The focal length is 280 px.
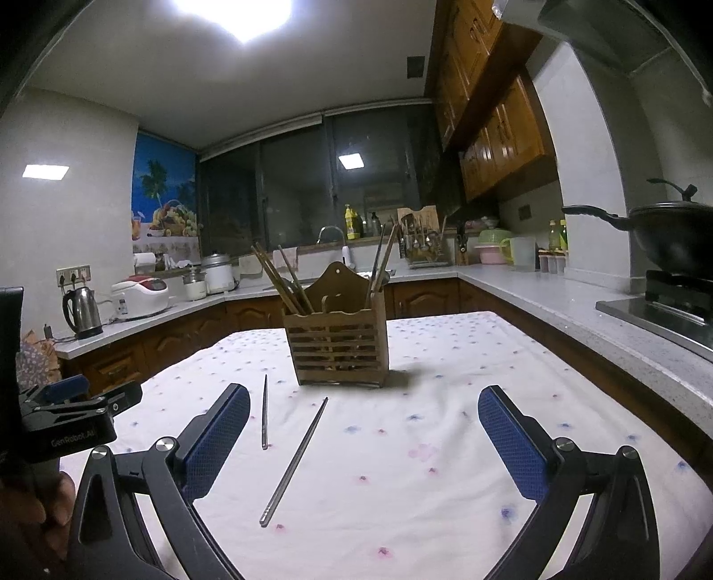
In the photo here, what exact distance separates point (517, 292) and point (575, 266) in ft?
1.077

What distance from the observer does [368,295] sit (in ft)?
1.280

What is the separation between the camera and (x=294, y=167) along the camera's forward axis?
2.118 m

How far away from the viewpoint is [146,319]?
1.055m

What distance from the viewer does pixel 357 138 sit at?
2003mm

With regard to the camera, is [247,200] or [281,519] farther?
[247,200]

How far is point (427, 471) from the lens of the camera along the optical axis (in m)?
0.208

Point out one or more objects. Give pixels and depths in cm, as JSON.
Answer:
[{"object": "flowered tablecloth", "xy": [446, 491], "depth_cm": 17.9}, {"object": "longer-looking chopstick", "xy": [295, 460], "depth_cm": 24.2}, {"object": "wooden slatted holder", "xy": [338, 346], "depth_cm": 39.5}]

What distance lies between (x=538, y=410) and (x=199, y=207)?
9.350 ft

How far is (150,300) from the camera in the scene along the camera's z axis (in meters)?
1.066

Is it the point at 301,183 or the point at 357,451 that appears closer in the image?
the point at 357,451

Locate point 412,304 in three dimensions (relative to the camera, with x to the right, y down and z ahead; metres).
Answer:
(0.270, -0.011, 1.456)

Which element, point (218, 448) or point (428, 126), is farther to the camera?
point (428, 126)

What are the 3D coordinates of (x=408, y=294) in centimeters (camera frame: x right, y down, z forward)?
(24.4, -6.3, 144.9)

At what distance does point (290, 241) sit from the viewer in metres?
2.214

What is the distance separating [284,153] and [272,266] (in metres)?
2.211

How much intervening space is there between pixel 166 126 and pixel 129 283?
1542 millimetres

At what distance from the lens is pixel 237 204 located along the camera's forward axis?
2.228 m
